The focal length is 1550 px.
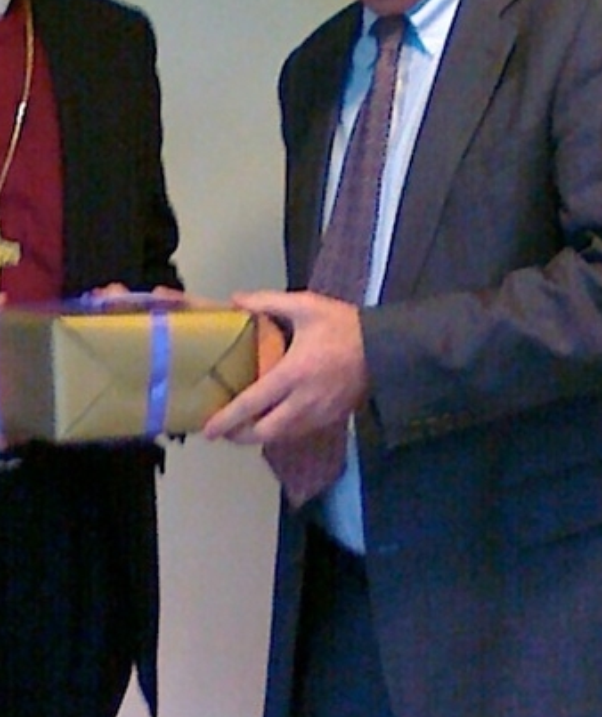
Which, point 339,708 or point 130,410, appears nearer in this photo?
point 130,410

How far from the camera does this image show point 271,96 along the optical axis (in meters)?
2.31

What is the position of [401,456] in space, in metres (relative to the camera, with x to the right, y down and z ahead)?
(0.09, 0.09, 1.43)

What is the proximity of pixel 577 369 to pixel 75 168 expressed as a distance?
0.59 m

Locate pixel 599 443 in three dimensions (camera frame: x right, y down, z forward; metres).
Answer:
(0.27, 0.08, 1.43)

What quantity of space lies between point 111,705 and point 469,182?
0.69 meters

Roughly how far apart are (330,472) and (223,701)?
102 centimetres

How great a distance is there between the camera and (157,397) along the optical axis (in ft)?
3.97

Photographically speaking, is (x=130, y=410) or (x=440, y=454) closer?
(x=130, y=410)

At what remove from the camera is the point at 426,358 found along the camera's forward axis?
1312mm

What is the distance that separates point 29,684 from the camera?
159 centimetres

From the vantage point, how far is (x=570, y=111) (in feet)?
4.55

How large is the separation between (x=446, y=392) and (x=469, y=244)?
166 mm

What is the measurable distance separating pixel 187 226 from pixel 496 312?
1.13 metres

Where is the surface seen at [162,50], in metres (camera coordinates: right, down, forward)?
(-0.21, -0.48, 2.37)

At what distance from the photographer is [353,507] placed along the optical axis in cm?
149

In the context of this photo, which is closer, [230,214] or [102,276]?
[102,276]

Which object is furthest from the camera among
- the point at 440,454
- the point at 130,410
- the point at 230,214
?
the point at 230,214

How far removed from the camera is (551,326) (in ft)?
4.34

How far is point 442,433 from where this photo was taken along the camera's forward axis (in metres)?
1.36

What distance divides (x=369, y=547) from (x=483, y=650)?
0.45 feet

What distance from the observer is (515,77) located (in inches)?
56.1

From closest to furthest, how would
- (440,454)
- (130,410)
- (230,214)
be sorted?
(130,410), (440,454), (230,214)
